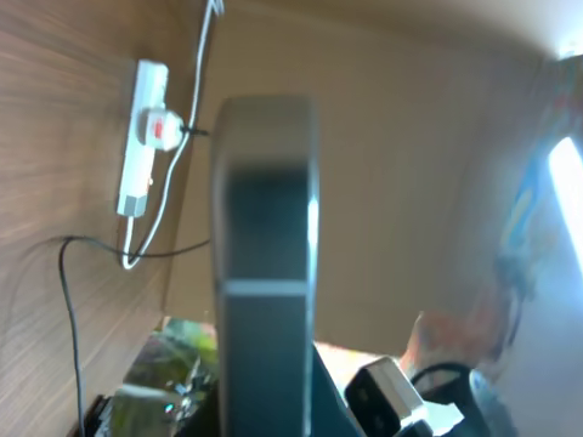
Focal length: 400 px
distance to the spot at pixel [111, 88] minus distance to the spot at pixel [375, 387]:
164 millimetres
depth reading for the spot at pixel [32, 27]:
272 millimetres
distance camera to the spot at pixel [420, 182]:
930 millimetres
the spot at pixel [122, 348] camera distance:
679 millimetres
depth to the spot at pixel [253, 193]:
47 millimetres
